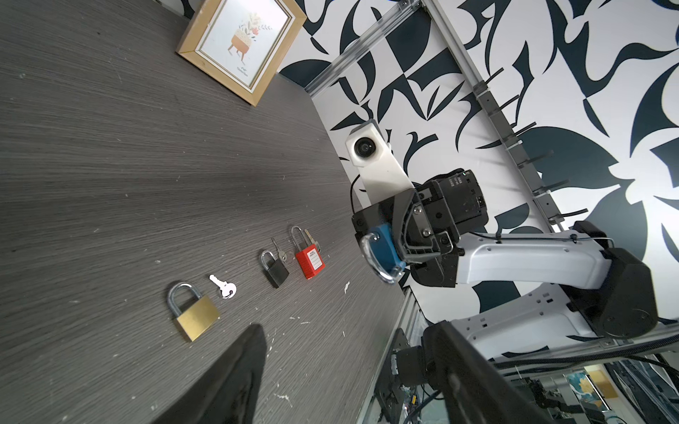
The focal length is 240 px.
With a left-right mirroring error, which side of the gripper would the brass padlock seen at (193, 314) show up on in the camera image, right or left?
right
In standard image coordinates, is the x value of the silver key seen at (222, 287) less than half the image width?
yes
Would the black padlock seen at (275, 270) need a longer hook than the brass padlock seen at (193, 314) to pull it in to the camera?
yes
Want the silver key seen at (222, 287) farther from the image centre? Push it from which side, right or left?
right
